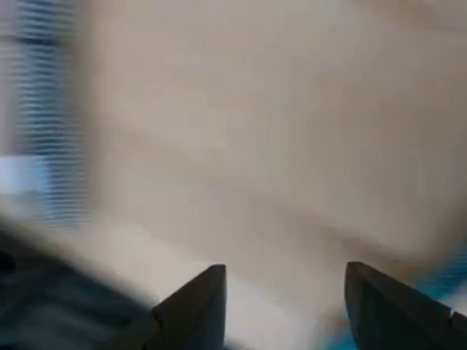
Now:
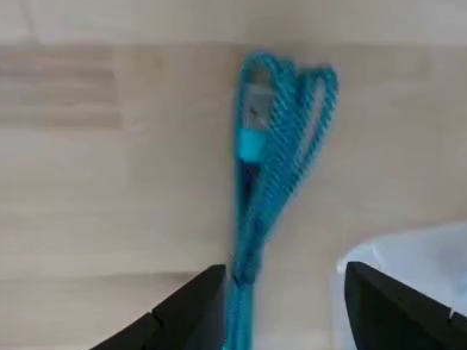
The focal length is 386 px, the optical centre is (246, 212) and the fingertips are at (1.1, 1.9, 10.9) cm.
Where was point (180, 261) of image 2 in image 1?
[378, 228]
